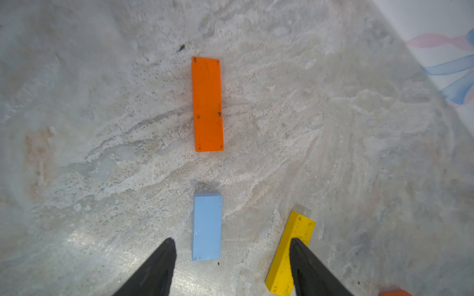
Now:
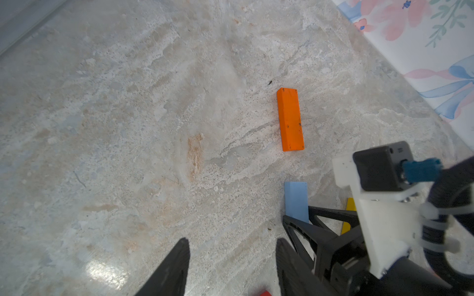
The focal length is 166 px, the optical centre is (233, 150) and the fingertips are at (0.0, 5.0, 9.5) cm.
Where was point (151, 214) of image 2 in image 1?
out of view
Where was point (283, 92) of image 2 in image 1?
[194, 65]
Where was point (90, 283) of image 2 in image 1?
out of view
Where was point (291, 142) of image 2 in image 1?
[202, 140]
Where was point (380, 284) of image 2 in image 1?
out of view
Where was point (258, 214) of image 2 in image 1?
[148, 238]
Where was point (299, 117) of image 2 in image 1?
[220, 103]
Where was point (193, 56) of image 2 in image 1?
[37, 1]
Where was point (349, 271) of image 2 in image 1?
out of view
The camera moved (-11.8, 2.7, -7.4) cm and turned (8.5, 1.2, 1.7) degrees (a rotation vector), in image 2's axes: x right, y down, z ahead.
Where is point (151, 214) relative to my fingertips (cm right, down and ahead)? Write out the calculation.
Same point in image 1: out of view, so can't triangulate
Depth ≈ 18.2 cm
Right of the camera ≈ -9.0 cm
Down from the camera ≈ 6.6 cm
Offset = (right, down, depth) - fingertips = (-9.0, 6.6, 18.2) - (0.0, 5.0, 9.5) = (-9.0, 1.6, 8.7) cm
Between the fingers? no
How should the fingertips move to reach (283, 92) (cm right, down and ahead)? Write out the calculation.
Same point in image 1: (194, 65)
Lens distortion: small
Without the rotation = (194, 65) rotated by (-8.5, -1.2, -1.7) degrees = (191, 95)
Disparity in x = 191 - 283 = -92 px
Pixels from centre = 191 - 233 = -42 px
Depth = (focal length · move right - pixels from centre · move ahead) / disparity = (166 · (-11.8) - (-42) · (-7.4)) / (-92) = (-1958.8 - 310.8) / (-92) = -2269.6 / (-92) = 24.7 cm
Right of the camera ≈ 7.4 cm
Down from the camera ≈ -8.1 cm
Offset = (right, down, depth) - fingertips = (7.4, -8.1, 24.7) - (0.0, 5.0, 9.5) = (7.4, -13.1, 15.2) cm
Between the fingers? no
